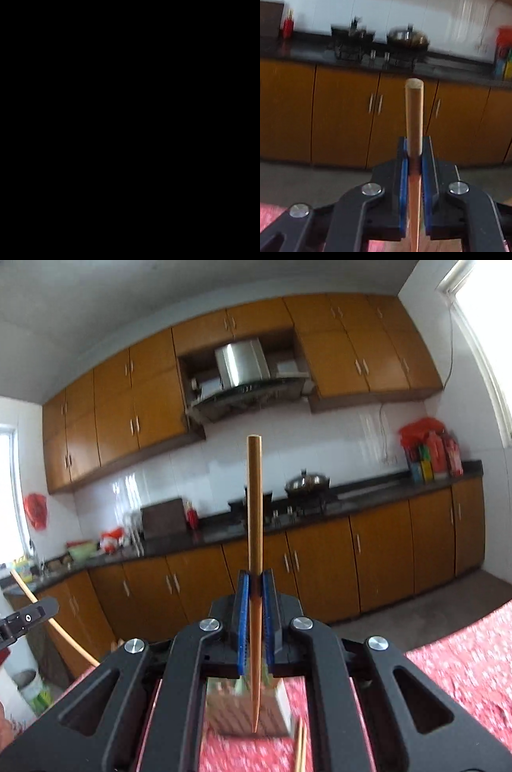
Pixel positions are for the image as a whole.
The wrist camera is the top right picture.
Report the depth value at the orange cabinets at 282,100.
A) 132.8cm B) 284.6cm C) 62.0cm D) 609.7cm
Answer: A
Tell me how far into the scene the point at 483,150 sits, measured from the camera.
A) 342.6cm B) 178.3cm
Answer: B
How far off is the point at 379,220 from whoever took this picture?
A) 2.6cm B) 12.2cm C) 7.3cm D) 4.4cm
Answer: C
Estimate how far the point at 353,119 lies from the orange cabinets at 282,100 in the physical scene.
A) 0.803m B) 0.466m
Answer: B
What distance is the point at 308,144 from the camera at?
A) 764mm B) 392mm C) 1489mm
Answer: C
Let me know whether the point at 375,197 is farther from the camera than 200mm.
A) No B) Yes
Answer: A
